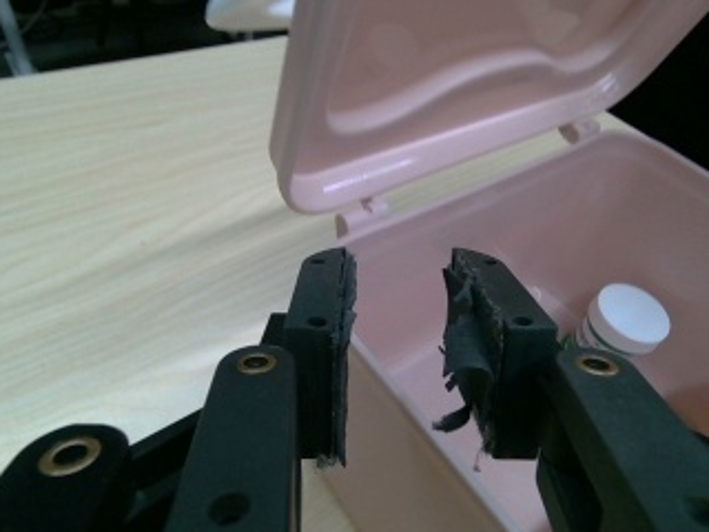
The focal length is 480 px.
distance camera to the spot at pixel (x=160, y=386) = 10.1 inches
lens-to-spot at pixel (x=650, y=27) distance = 8.9 inches
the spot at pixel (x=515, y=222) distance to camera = 10.1 inches
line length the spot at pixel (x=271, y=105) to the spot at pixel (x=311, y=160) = 12.6 inches
